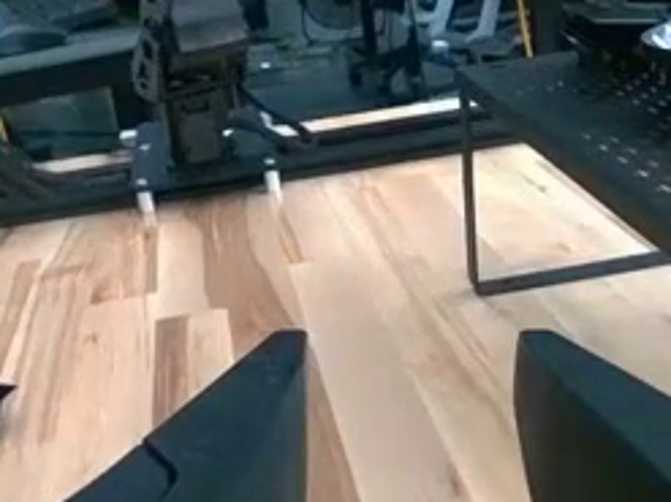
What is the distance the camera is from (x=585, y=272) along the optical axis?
539mm

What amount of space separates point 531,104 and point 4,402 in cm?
31.3

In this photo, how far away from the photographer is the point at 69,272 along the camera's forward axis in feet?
2.07

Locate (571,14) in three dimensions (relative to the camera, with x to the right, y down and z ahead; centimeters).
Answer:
(12.2, -12.2, 44.7)

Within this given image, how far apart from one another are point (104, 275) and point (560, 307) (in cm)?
31.2

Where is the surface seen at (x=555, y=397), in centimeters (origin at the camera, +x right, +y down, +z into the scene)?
(2.2, 1.5, 8.9)

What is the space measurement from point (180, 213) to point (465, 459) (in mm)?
400

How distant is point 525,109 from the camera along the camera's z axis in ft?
1.28

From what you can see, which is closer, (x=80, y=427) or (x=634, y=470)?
(x=634, y=470)

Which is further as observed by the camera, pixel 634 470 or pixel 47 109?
pixel 47 109

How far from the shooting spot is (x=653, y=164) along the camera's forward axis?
12.11 inches

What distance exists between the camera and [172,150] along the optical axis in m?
0.76

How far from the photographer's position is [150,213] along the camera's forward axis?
2.387 feet

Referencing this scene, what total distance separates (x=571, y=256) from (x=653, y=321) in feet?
0.31

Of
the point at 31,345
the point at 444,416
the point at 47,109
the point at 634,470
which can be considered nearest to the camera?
the point at 634,470

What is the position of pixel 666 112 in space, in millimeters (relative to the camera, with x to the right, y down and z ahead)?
(137, -57, 359)

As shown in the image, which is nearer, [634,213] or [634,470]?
[634,470]

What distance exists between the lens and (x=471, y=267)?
0.53m

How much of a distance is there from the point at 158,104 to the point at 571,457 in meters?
0.67

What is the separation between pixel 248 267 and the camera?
0.60m

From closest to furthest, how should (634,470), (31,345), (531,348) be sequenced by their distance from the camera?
(634,470), (531,348), (31,345)

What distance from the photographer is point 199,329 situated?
52.8 centimetres

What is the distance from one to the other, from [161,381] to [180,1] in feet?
1.07
